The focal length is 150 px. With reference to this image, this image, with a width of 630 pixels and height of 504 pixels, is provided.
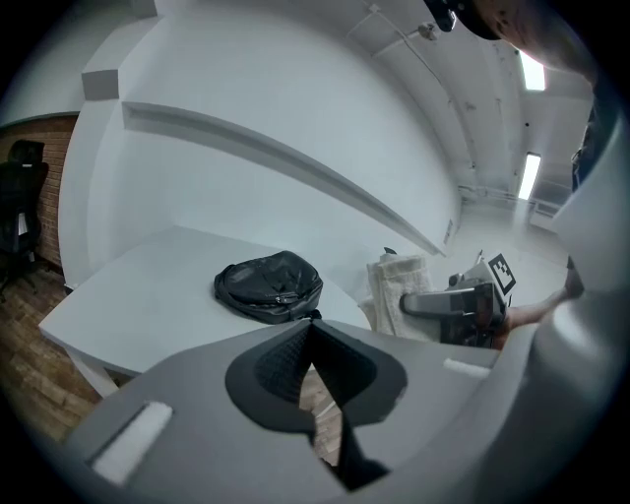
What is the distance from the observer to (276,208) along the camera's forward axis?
110.6 cm

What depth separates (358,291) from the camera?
1.91 meters

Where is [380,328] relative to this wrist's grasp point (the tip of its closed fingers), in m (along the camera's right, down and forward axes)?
(0.073, 0.041, 0.050)

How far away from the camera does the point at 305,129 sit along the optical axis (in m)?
0.87

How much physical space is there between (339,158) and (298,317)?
1.15 metres

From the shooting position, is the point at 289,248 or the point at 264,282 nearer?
the point at 264,282

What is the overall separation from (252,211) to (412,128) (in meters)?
2.14

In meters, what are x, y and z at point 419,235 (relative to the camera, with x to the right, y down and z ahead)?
(1.730, -0.244, 2.135)

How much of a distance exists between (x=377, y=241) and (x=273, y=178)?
1.38 meters

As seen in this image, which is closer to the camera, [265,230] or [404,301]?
[404,301]

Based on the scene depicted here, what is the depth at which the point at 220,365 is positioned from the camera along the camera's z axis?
4.5cm

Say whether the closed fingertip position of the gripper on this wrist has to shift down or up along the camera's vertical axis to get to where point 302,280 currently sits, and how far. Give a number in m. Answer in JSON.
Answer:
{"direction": "down", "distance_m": 0.039}

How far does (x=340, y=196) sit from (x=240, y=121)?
983 millimetres

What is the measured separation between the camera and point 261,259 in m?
0.56

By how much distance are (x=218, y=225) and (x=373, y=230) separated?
1562 mm

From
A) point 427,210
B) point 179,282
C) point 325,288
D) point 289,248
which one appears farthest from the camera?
point 427,210

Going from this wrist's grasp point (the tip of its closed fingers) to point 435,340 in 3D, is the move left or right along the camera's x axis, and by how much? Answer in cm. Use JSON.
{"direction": "right", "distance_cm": 14.8}

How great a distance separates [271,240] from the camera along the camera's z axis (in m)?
1.17

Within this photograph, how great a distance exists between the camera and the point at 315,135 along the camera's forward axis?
3.009ft

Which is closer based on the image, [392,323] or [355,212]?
[392,323]

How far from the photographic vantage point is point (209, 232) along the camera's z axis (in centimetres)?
93.3

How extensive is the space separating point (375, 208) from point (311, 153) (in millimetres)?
969

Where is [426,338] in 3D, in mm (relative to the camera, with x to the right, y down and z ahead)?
(140, 109, 143)

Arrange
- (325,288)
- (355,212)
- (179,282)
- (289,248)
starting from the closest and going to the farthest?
(179,282)
(325,288)
(289,248)
(355,212)

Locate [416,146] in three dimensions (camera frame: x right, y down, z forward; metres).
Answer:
(1.327, -1.355, 1.462)

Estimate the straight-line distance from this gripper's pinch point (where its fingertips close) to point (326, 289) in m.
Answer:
0.64

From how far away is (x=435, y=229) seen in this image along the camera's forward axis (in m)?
2.27
